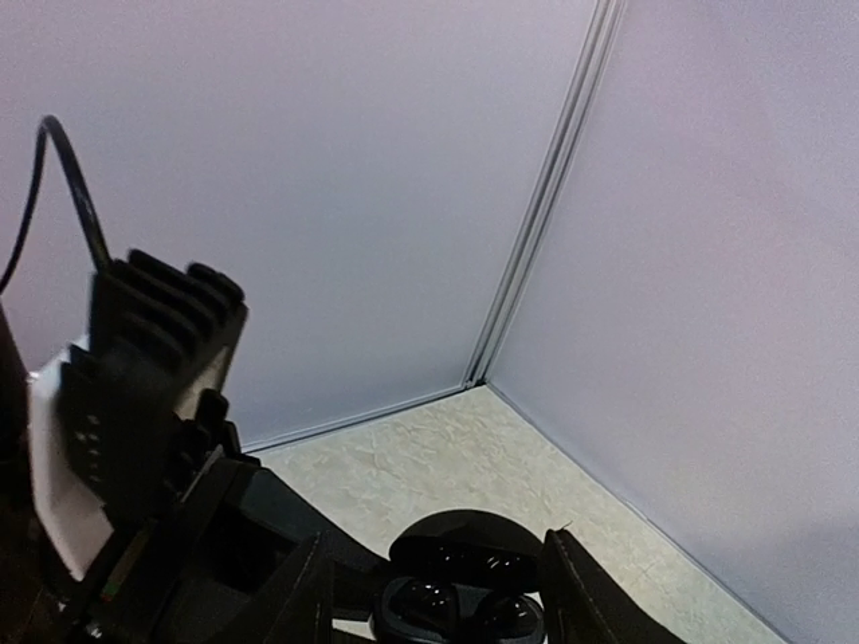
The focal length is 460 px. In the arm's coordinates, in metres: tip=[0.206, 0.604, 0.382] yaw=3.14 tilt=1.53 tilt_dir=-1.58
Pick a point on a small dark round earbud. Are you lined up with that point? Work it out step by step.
Small dark round earbud: at (427, 604)
Where the gripper would land, going straight down: (411, 608)
Gap right in the picture ~ 0.004 m
Gap up in the picture ~ 0.002 m
Picture right, in the arm's axes = (cos(yaw), sin(yaw)) = (cos(3.14), sin(3.14)) = (-1.000, 0.002)
Picture up, in the arm's axes = (-sin(yaw), cos(yaw)) = (-0.002, -1.000)
Move = gap right * picture right + gap up * picture up = 0.004 * (-1.000, 0.002) + 0.002 * (-0.002, -1.000) = (-0.004, -0.002) m
Target = tip + move = (0.206, 0.604) + (-0.004, -0.002) = (0.202, 0.602) m
Length of the move = sqrt((-0.004)**2 + (-0.002)**2) = 0.004 m
Lined up (within 0.02 m)? 0.004 < 0.02, so yes
